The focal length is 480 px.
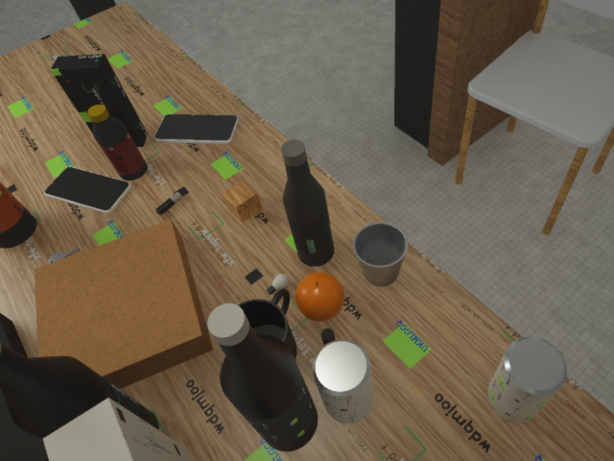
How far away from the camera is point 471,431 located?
592 millimetres

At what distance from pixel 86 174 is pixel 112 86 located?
178mm

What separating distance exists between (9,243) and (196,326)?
0.42 meters

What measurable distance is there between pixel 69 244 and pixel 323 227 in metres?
0.46

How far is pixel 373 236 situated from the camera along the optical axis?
725 millimetres

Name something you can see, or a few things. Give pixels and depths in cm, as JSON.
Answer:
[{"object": "cup", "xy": [380, 252], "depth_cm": 75.0}, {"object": "phone", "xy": [197, 129], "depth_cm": 99.1}, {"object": "bottle", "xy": [263, 380], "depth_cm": 45.0}, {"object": "box", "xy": [97, 88], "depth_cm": 88.1}]

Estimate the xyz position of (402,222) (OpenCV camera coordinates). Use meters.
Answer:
(0.360, -0.031, 1.798)

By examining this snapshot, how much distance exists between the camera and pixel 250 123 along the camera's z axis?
39.08 inches

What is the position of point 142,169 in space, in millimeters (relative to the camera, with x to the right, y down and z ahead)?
(-307, -115, 938)

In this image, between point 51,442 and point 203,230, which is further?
point 203,230

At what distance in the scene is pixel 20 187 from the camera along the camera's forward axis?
3.177 ft

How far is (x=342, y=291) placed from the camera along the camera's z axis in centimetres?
68.8

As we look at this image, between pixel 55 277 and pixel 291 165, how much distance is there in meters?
0.42

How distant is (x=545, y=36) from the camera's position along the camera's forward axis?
1609 millimetres

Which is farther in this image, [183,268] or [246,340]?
[183,268]

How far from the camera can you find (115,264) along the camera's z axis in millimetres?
761

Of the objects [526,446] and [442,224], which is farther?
[442,224]

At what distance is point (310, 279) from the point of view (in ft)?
2.24
